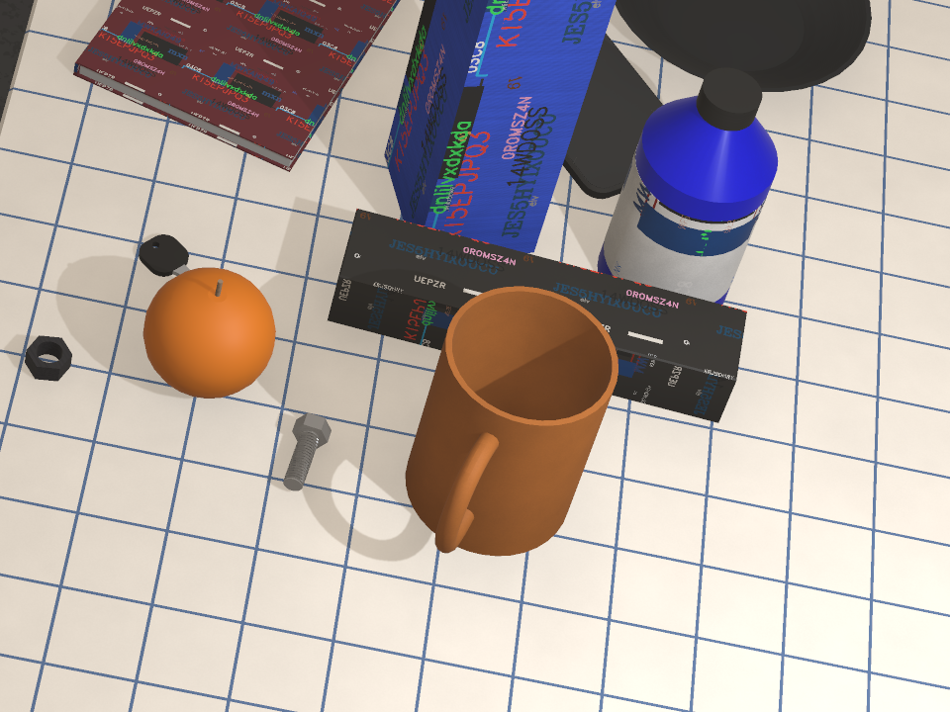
Query: What depth would a depth sensor at the camera report for the point at [778, 432], in m?
Result: 1.61 meters
Query: Can you tell if the point at [195, 112] is more than 3 meters away from the camera?
Result: nope
Query: How far is the bottle @ [694, 191] located from the box @ [451, 269], in m?
Result: 0.13 meters
Query: Is the bolt @ [308, 440] further away from the camera than the point at [674, 11]?
Result: nope
Query: Is the key @ [164, 256] more distant from the camera than 1 meter?
Result: yep
Query: How far is the bottle @ [694, 191] from me, looking through this camera, in m?
Result: 1.57 meters
